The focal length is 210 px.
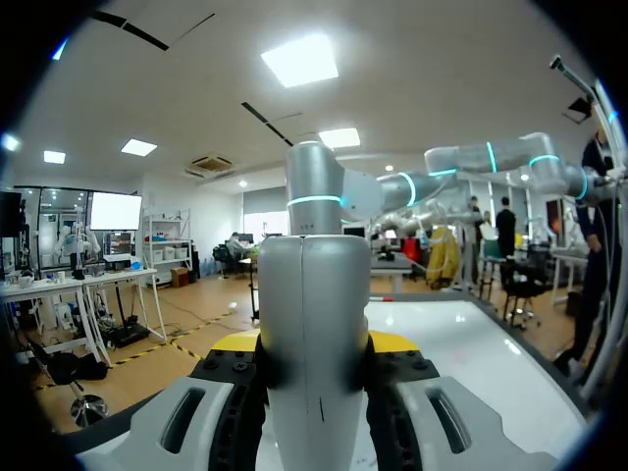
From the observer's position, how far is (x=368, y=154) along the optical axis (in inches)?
147.18

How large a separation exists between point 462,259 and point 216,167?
186.42 inches

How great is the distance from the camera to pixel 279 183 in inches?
207.34

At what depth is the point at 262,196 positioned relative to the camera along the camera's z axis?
17.893 feet

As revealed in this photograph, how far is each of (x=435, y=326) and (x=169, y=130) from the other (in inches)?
138.22

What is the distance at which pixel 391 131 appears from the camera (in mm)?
2837

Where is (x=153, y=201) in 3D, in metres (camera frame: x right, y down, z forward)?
(-3.723, -0.931, 3.518)

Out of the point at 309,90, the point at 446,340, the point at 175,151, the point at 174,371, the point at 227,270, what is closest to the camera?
the point at 446,340

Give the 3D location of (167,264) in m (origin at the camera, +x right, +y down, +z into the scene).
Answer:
(-3.387, 0.479, 3.728)

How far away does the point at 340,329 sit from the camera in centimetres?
7.5

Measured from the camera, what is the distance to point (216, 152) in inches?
128.46

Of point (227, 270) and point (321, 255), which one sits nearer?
point (321, 255)

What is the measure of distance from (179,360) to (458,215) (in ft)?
9.161

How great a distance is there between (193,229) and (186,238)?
31.6cm

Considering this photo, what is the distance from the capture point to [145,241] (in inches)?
129.00

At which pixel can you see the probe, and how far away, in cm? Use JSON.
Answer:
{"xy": [314, 334], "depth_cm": 7.4}

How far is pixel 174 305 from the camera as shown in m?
2.512

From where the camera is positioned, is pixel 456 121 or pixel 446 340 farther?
pixel 456 121
